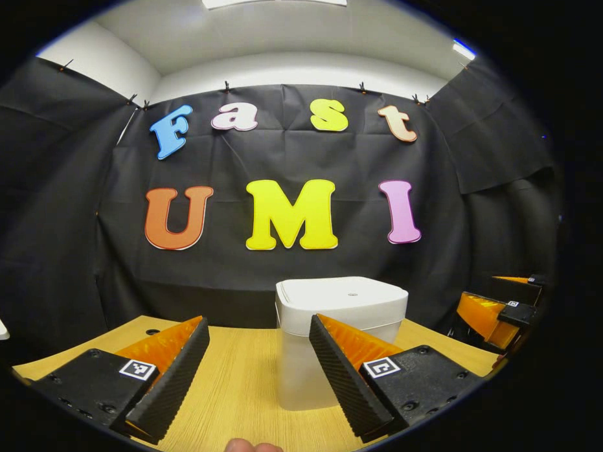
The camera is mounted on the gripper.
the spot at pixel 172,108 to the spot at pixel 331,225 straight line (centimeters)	99.8
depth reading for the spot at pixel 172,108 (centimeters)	73.1
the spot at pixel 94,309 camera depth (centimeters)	43.7
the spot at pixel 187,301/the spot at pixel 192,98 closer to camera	spot at pixel 187,301
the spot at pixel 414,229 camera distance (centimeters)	77.0
